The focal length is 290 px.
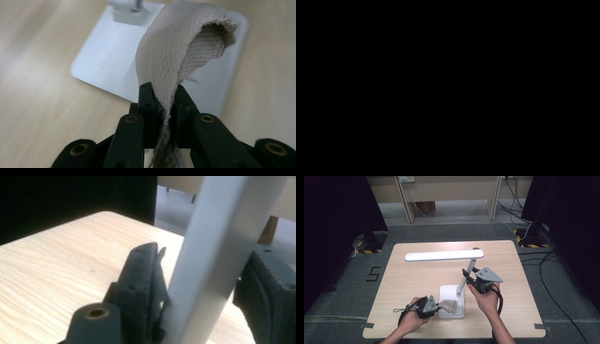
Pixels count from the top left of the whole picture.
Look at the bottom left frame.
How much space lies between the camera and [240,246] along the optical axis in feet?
0.23

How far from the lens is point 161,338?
8.4 centimetres

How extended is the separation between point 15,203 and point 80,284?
0.69m

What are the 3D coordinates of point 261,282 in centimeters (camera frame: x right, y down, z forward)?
(3.4, 0.7, 8.2)

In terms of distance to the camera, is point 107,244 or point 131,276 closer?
point 131,276

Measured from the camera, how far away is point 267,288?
7.8cm

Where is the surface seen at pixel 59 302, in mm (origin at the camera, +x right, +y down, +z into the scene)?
(-119, 57, 403)

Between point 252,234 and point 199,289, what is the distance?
0.02m

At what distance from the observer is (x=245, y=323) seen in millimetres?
367

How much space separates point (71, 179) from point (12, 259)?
68.2cm

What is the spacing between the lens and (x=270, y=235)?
1969mm

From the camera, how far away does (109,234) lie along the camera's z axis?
588 mm

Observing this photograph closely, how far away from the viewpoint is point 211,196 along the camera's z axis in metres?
0.06

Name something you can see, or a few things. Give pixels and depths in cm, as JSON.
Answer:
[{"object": "stem", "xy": [225, 221], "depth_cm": 6.1}]

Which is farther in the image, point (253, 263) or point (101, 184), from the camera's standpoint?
point (101, 184)

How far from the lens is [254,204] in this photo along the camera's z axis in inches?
2.48

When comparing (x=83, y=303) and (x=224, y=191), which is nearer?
(x=224, y=191)

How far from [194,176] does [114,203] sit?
2.380 ft
